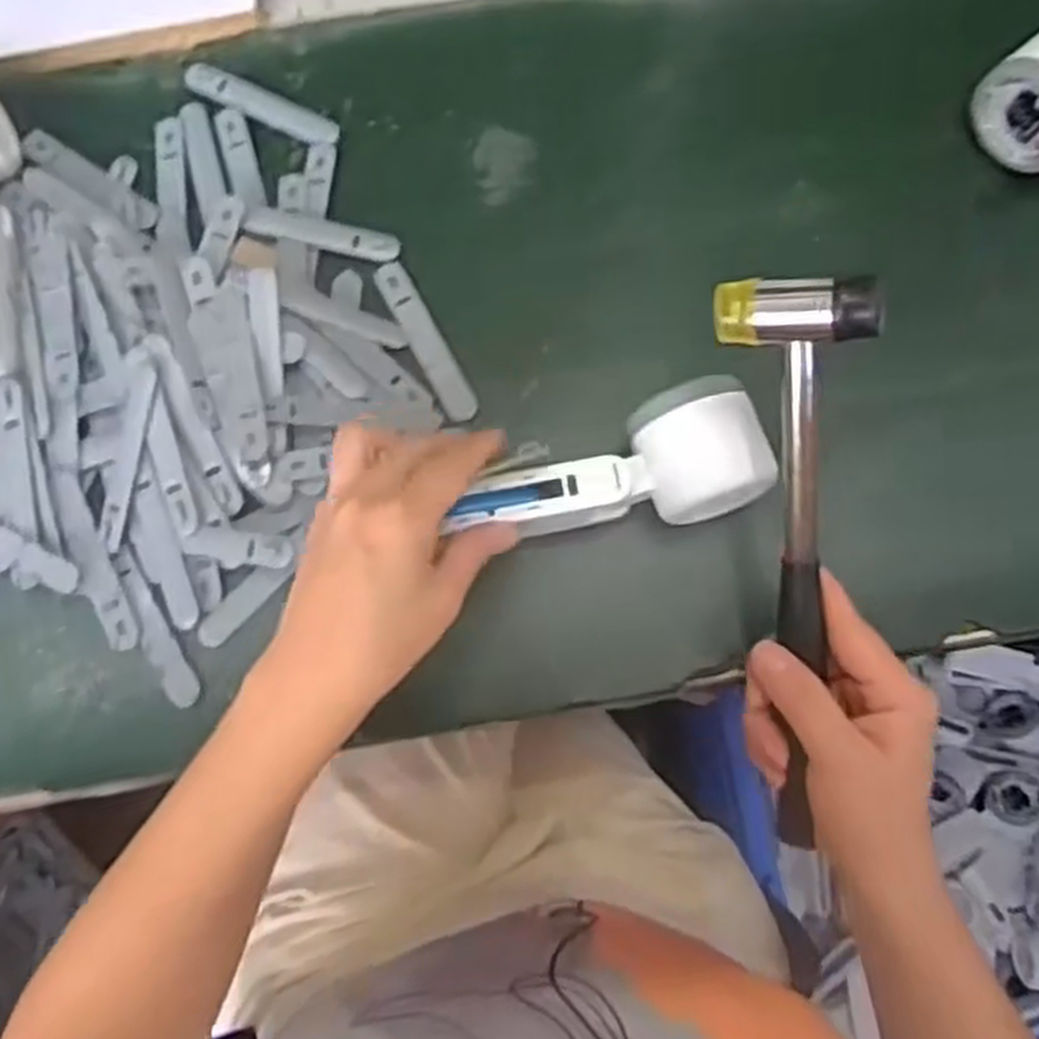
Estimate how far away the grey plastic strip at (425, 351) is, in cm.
49.7
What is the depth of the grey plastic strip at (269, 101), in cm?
53.5
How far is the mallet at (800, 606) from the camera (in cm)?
39.3
